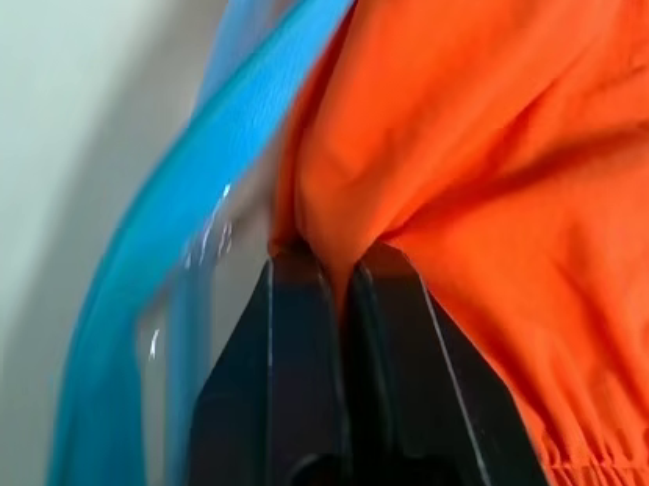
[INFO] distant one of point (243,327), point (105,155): point (105,155)
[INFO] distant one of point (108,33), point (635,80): point (635,80)
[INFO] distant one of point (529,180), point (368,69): point (529,180)
